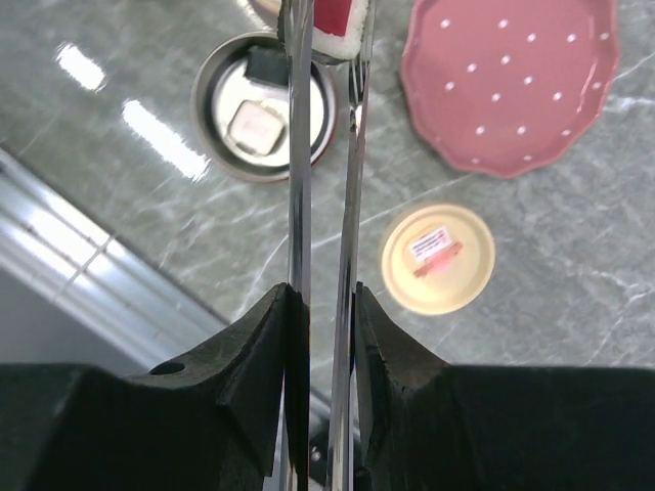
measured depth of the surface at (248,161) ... 35 centimetres
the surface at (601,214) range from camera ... 42 centimetres
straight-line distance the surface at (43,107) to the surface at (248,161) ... 18 centimetres
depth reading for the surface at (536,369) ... 3 centimetres
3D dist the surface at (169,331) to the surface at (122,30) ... 28 centimetres
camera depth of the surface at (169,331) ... 41 centimetres
